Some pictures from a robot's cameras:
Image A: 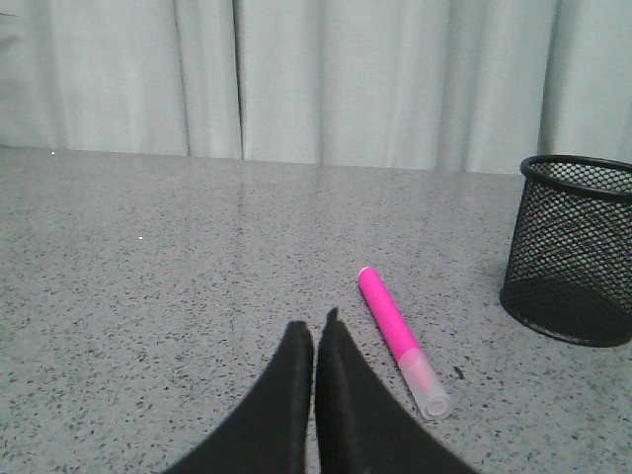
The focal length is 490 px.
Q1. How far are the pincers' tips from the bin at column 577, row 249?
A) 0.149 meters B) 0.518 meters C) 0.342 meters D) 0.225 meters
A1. D)

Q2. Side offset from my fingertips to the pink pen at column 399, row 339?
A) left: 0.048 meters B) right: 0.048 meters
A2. B)

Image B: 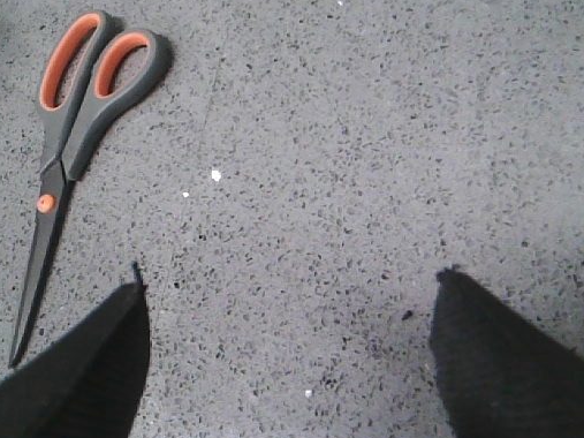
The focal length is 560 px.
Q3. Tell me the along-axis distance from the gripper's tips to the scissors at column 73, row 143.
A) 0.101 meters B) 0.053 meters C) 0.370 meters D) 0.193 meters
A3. D)

